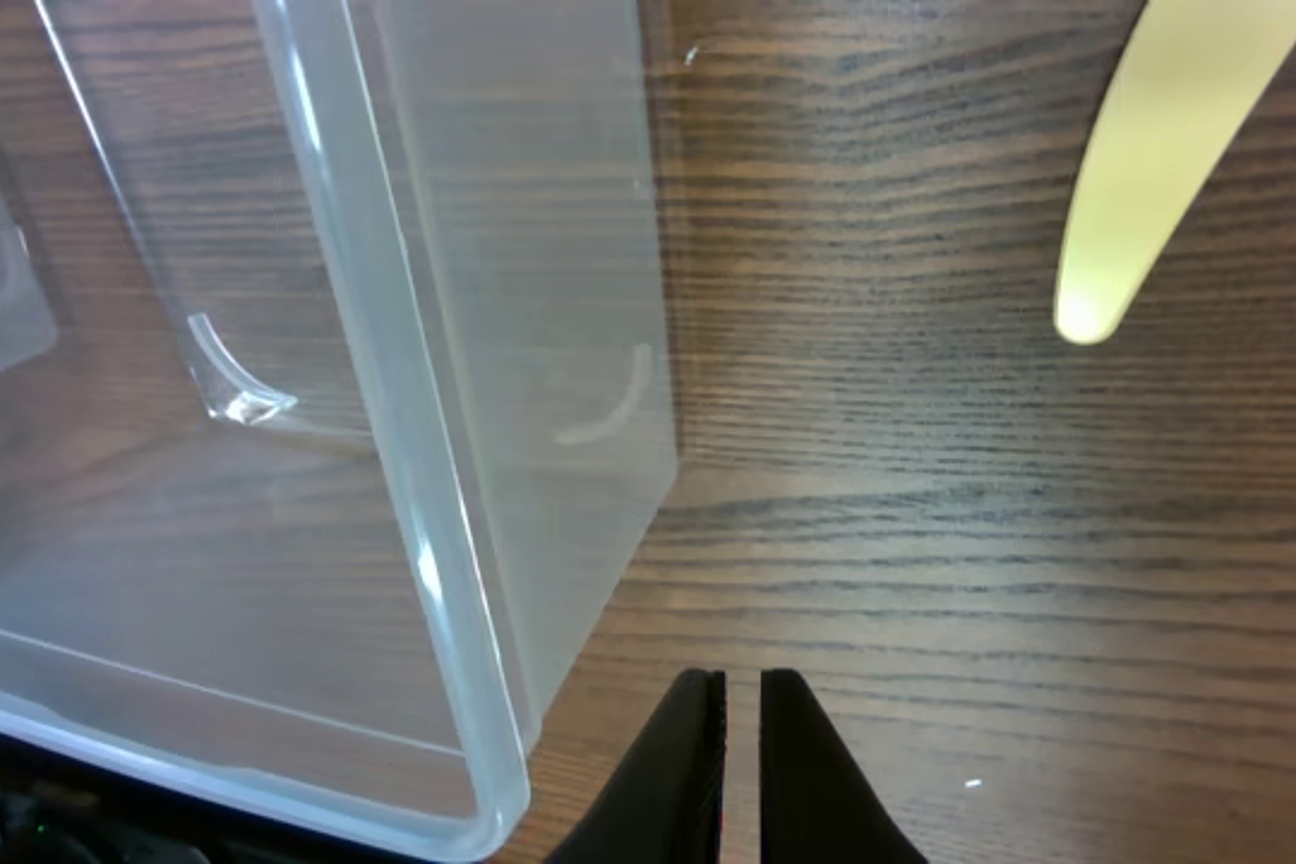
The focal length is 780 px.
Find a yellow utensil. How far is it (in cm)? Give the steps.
Pixel: (1206, 51)
Endpoints: (1102, 111), (1205, 177)
Span in pixels = √((1205 - 1102)² + (177 - 111)²) = 122 px
Real span ≈ 2.1 cm
Distance from the camera = focal length × real span / span in pixels = 780 × 2.1 / 122 = 13.4 cm
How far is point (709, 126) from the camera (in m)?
0.158
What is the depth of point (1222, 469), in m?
0.156
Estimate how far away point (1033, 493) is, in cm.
17.2
